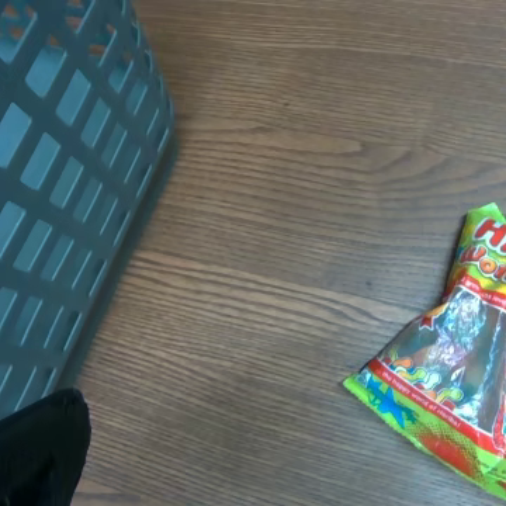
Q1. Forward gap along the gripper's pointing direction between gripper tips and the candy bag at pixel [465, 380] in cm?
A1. 13.5cm

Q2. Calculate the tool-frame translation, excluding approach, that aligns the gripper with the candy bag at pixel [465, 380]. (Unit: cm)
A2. right 8.4cm / down 11.0cm

